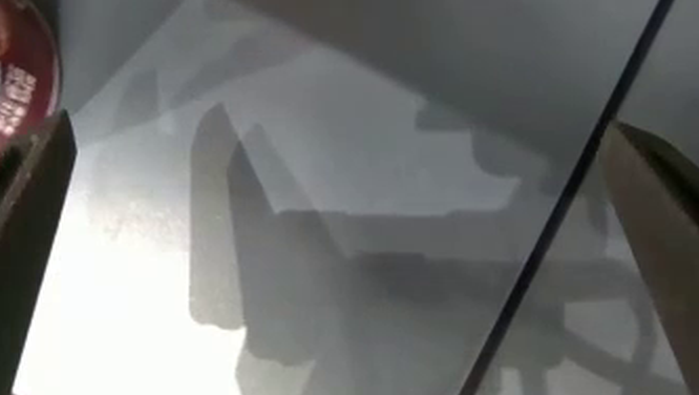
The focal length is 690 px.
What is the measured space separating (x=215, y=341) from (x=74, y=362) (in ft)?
0.131

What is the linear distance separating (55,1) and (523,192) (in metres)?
0.154

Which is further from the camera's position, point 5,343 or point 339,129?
point 339,129

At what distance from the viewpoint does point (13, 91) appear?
6.73 inches

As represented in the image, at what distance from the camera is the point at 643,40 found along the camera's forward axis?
0.697ft

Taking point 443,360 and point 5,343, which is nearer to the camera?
point 5,343

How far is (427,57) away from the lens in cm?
20.8

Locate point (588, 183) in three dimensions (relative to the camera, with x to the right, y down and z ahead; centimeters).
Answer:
(6.8, -0.5, 20.5)

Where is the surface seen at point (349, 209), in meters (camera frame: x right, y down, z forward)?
(-0.001, 0.003, 0.200)

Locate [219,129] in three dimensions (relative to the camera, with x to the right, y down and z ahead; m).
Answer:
(-0.039, -0.021, 0.202)

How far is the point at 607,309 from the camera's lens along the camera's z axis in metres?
0.199

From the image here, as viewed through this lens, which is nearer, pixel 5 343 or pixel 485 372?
pixel 5 343

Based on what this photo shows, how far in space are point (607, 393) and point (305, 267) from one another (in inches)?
3.47

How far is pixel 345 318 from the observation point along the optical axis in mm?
195

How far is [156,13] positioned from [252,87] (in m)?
0.039

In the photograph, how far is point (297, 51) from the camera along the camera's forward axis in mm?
207

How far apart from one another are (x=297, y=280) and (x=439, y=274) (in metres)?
0.040

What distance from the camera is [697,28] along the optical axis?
21.4cm

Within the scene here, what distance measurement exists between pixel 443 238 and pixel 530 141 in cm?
3.9

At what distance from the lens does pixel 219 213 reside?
19.8cm

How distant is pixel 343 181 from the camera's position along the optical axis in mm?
201
